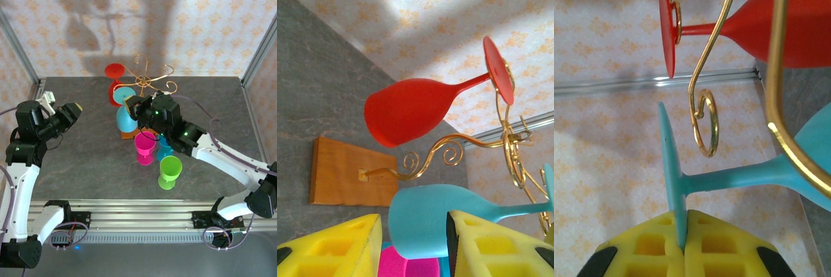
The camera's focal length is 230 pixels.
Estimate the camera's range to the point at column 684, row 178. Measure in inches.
Roughly 3.9 inches
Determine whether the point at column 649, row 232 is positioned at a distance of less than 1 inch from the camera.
No
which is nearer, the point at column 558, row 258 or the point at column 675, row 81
The point at column 558, row 258
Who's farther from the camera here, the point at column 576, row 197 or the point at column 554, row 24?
The point at column 576, row 197
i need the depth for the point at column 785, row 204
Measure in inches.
Roughly 26.7 inches
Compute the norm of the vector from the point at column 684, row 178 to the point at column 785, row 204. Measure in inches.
Roughly 26.3 inches
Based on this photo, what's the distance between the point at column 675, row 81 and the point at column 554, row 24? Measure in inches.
Roughly 14.7 inches
